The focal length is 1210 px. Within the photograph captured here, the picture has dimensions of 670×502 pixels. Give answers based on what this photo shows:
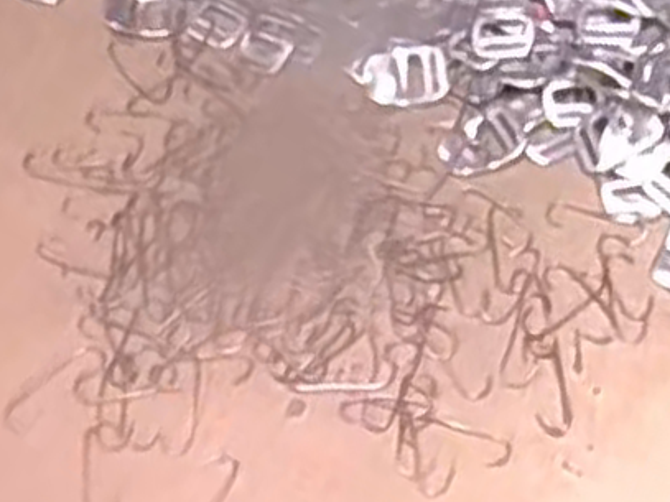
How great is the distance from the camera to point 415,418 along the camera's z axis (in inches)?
19.04

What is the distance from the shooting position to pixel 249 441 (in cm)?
48.5

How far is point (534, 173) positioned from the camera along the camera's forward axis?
0.542 metres

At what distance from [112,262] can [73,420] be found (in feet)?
0.244

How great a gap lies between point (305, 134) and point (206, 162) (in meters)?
0.047

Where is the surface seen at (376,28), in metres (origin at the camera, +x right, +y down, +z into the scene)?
(0.020, -0.109, 0.589)

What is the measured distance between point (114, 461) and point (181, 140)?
15.8cm

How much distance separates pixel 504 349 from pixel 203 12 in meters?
0.236

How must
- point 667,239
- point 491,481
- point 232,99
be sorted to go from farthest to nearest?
1. point 232,99
2. point 667,239
3. point 491,481

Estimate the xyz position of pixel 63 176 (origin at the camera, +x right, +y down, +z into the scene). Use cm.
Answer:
(-12.3, -3.4, 56.0)

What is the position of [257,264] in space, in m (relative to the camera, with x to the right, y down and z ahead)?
(-0.033, 0.006, 0.529)

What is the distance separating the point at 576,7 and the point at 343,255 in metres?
0.166

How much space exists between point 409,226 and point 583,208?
78 mm

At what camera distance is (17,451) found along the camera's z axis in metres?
0.488

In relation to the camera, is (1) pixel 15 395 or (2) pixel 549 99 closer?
(1) pixel 15 395

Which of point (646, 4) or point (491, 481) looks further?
point (646, 4)

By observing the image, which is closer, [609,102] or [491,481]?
[491,481]

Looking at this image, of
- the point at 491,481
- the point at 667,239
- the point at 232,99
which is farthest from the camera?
the point at 232,99

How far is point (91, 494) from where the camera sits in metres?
0.476

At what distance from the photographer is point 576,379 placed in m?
0.488

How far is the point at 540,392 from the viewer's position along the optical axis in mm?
486

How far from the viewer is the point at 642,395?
483 mm

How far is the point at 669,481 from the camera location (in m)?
0.463
